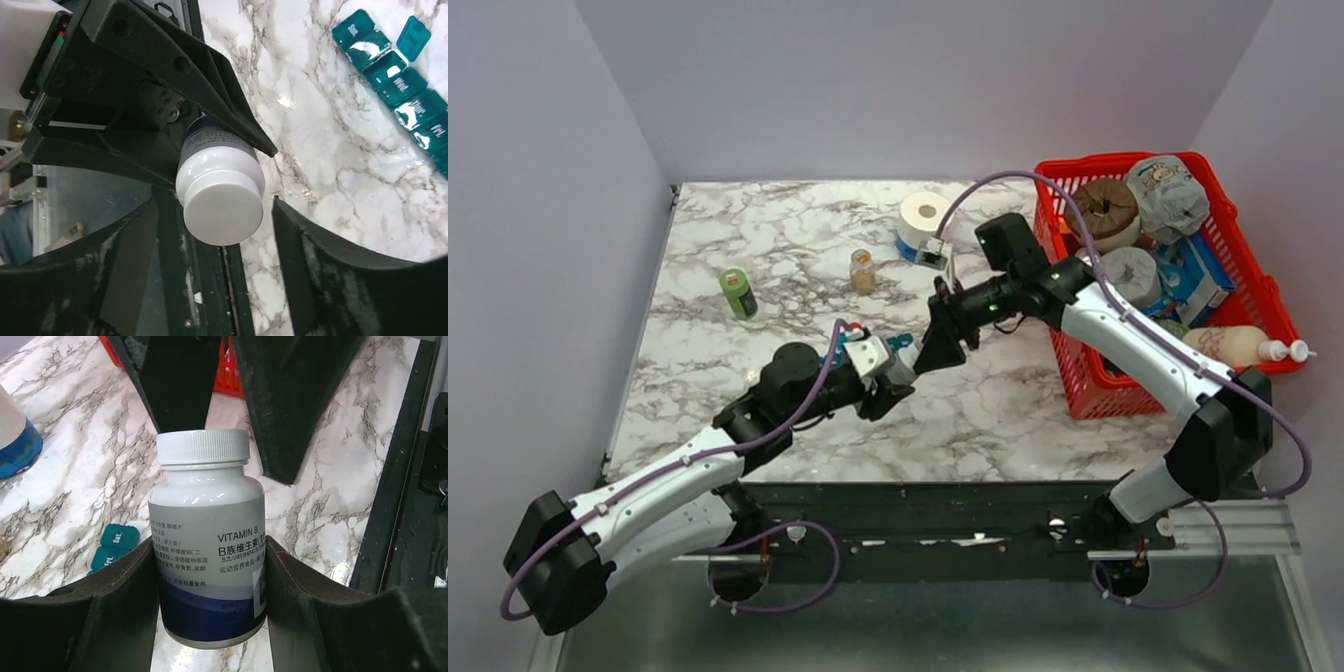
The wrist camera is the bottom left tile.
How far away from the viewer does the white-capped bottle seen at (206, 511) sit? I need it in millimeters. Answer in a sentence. Measured from the camera, the white-capped bottle seen at (206, 511) is 96mm away.
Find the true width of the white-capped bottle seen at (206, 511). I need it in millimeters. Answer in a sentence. A gripper closing on the white-capped bottle seen at (206, 511) needs an opening of about 46mm.
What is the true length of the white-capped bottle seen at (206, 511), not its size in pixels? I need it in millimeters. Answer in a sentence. The real-world length of the white-capped bottle seen at (206, 511) comes to approximately 85mm.
